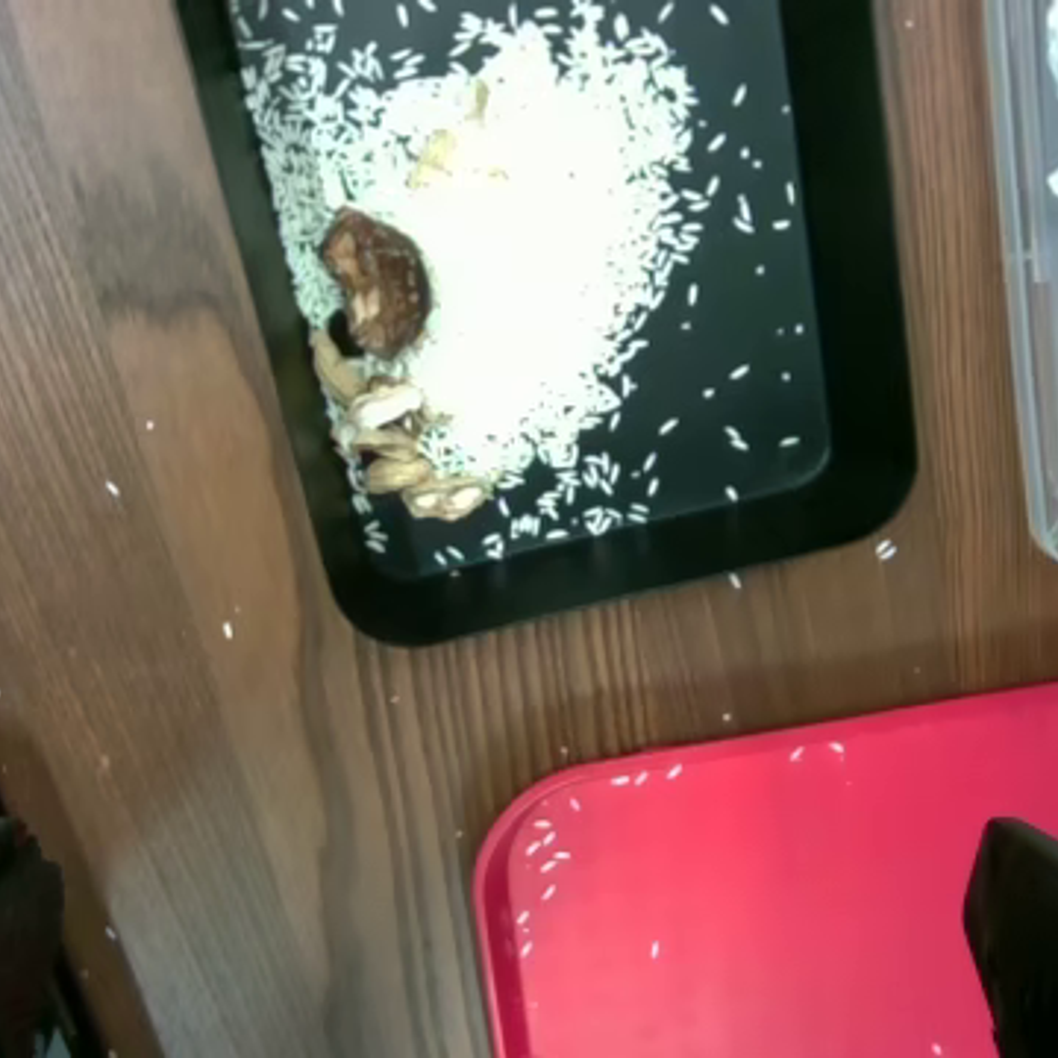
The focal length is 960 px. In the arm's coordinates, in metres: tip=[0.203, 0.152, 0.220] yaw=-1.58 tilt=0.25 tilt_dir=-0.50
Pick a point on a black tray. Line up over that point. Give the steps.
Black tray: at (865, 512)
Going straight down, the gripper lands at: (429, 470)
Error right in the picture ≈ 0.150 m
Error up in the picture ≈ -0.015 m
Picture right, in the arm's axes = (cos(yaw), sin(yaw)) = (cos(-1.58), sin(-1.58)) = (-0.009, -1.000)
Picture up, in the arm's axes = (-sin(yaw), cos(yaw)) = (1.000, -0.009)
Move = error right · picture right + error up · picture up = 0.150 · (-0.009, -1.000) + (-0.015) · (1.000, -0.009) = (-0.016, -0.150) m
Target = tip + move = (0.203, 0.152) + (-0.016, -0.150) = (0.187, 0.002) m
Length of the move = √((-0.016)² + (-0.150)²) = 0.151 m
Lined up before moving (within 0.02 m)? 0.151 ≥ 0.02, so no
